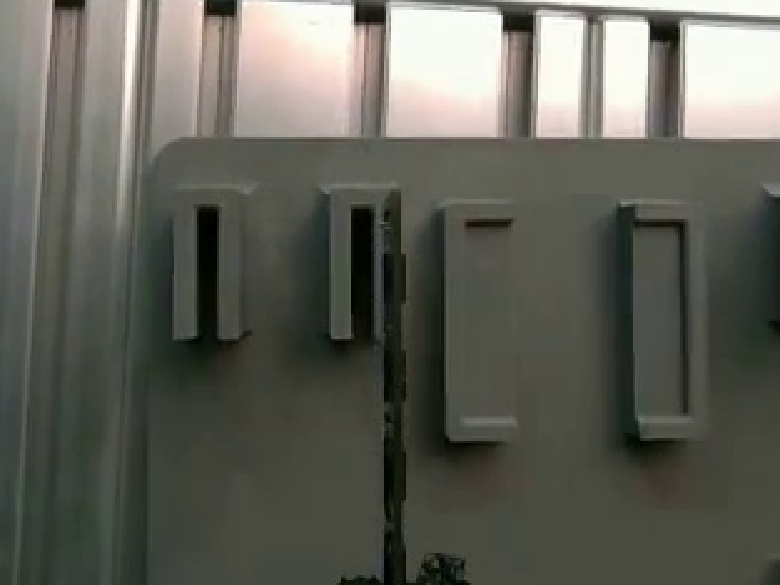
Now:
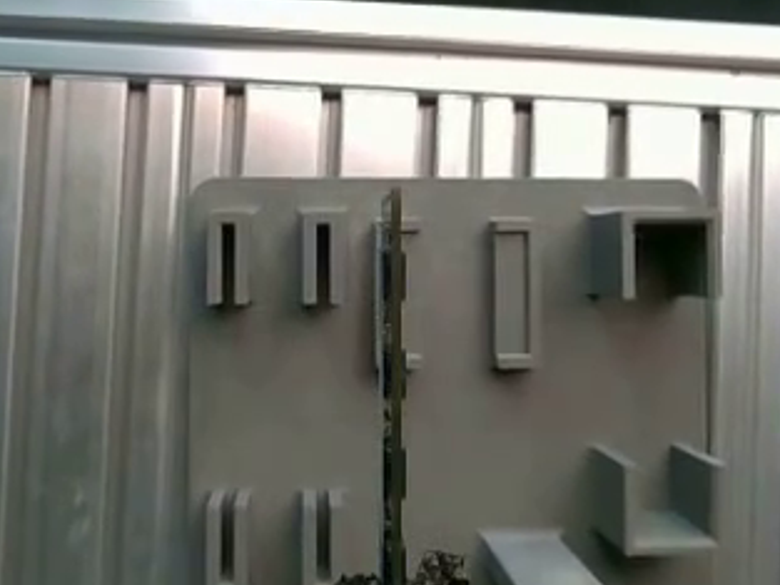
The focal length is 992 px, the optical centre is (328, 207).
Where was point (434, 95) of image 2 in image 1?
[529, 13]
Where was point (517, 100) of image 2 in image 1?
[654, 22]
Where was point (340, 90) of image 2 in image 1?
[383, 5]
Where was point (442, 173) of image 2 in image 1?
[542, 131]
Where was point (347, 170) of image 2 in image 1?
[395, 127]
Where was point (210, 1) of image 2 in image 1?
out of view
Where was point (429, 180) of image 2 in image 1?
[525, 142]
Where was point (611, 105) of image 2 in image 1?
out of view
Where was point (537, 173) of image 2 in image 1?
[687, 132]
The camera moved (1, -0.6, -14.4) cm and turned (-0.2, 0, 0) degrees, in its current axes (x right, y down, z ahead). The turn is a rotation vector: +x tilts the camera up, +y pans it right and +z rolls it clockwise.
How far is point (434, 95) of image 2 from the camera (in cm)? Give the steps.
Same point in image 1: (529, 13)
Lens distortion: small
Corrected for the turn = (529, 13) rotated by (0.2, 0, 0) degrees = (529, 9)
Disparity in x = 529 − 434 = 95 px
Pixels from centre = 529 − 328 = 201 px
Depth = (focal length × move right − pixels from centre × move ahead) / disparity = (992 × 1 − 201 × (-14.4)) / 95 = (992 − (-2894.4)) / 95 = 3886.4 / 95 = 40.9 cm
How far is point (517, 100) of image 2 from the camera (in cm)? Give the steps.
Same point in image 1: (654, 22)
Lens distortion: small
Corrected for the turn = (654, 22) rotated by (0.2, 0, 0) degrees = (654, 18)
Disparity in x = 654 − 517 = 137 px
Pixels from centre = 654 − 328 = 326 px
Depth = (focal length × move right − pixels from centre × move ahead) / disparity = (992 × 1 − 326 × (-14.4)) / 137 = (992 − (-4694.4)) / 137 = 5686.4 / 137 = 41.5 cm
